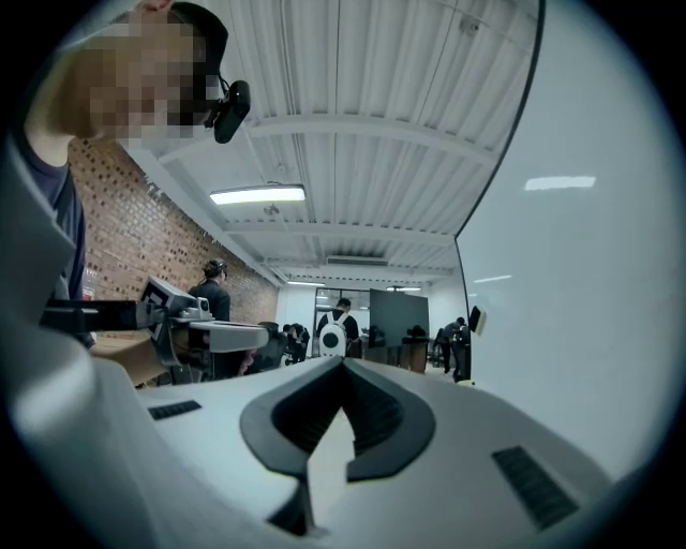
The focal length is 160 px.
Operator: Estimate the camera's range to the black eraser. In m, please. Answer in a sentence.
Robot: That's 0.57m.
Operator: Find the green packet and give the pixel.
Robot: I don't see any green packet in this image.
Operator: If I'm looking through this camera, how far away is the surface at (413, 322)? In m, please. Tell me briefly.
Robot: Somewhere near 2.21m.
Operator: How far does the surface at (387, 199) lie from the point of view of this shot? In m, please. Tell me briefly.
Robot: 2.16m from the camera.
